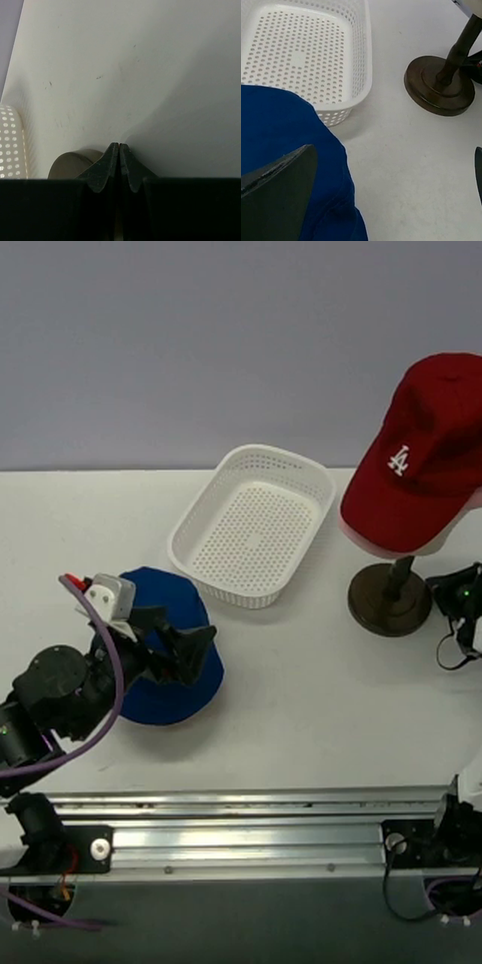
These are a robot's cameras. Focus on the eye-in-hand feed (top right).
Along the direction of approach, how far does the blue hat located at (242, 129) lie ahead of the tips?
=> 0.035 m
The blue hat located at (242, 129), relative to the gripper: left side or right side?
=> Left
